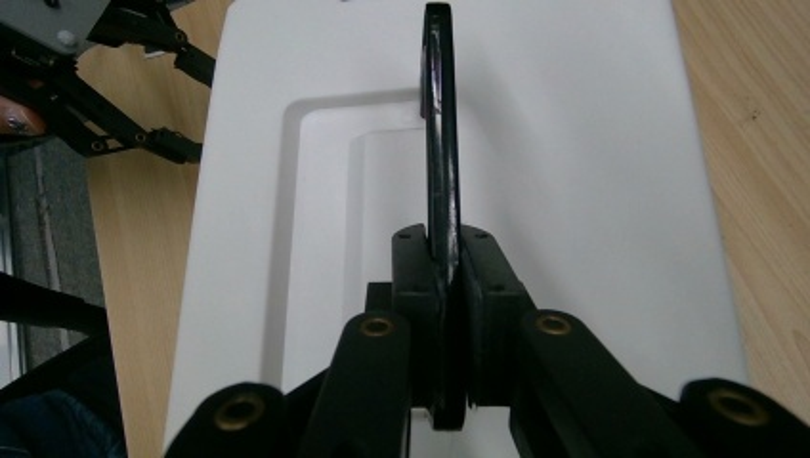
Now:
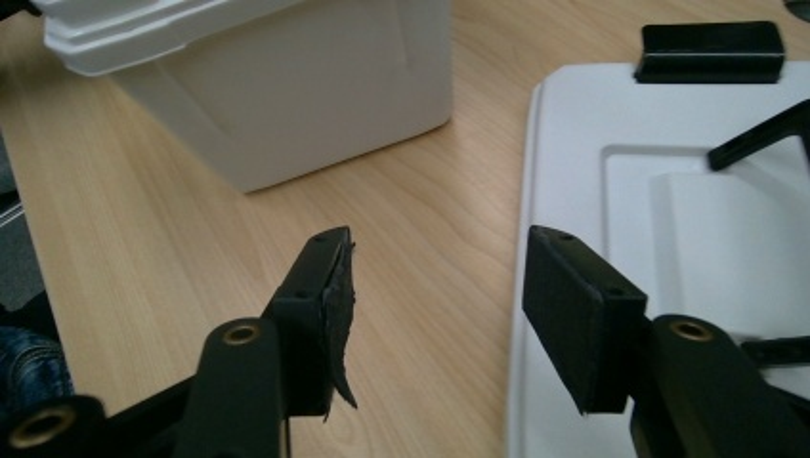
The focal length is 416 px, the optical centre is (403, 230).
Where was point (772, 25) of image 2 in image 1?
out of view
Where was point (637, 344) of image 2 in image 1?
on the gripper
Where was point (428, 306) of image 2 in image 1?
out of view
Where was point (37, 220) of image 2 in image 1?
[123, 379]
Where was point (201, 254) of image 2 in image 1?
out of view
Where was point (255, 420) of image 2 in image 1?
on the gripper
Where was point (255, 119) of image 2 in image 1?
out of view
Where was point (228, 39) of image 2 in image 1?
out of view
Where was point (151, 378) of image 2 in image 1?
out of view
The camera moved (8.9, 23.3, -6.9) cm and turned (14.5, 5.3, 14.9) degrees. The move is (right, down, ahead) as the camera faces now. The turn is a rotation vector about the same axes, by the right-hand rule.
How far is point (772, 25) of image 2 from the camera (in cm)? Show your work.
Match in image 1: out of view, so can't triangulate
Estimated depth ≈ 22.1 cm
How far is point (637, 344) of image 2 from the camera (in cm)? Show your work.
Match in image 1: it moves with the camera, so can't triangulate
Estimated depth ≈ 7.0 cm
